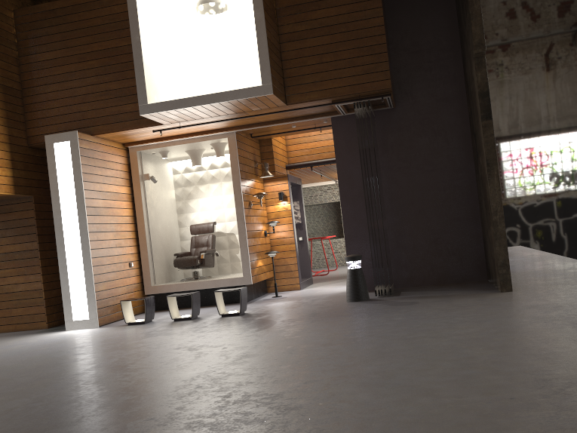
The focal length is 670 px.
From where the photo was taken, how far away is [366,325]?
7.31 meters

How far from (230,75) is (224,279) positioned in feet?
11.5

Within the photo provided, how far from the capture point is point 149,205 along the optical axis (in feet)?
40.5

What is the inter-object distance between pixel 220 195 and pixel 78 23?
4.25 metres

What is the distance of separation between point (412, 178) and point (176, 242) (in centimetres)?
501

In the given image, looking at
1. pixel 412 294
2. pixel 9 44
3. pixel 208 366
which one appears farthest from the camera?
pixel 9 44

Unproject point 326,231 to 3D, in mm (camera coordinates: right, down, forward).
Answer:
(1237, 510, 21943)

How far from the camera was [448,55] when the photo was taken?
11120mm

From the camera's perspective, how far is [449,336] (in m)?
6.06

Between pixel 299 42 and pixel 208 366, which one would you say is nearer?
pixel 208 366

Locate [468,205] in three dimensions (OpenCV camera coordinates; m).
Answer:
(2.97, -0.18, 11.03)

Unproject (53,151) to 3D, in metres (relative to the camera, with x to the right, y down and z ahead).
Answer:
(-3.68, -1.02, 10.47)

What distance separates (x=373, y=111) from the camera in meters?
10.9

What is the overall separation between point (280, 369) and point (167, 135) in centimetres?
709

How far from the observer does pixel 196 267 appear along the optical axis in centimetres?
1297

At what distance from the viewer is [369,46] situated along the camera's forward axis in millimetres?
9975

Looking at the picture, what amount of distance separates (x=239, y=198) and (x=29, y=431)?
301 inches

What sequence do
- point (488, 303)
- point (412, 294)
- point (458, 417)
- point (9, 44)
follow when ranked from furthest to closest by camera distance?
point (9, 44)
point (412, 294)
point (488, 303)
point (458, 417)

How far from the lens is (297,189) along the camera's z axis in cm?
1453

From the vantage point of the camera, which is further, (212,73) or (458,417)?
(212,73)

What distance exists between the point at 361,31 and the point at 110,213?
5017mm

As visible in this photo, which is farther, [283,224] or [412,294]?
[283,224]

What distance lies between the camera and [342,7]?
10.1m
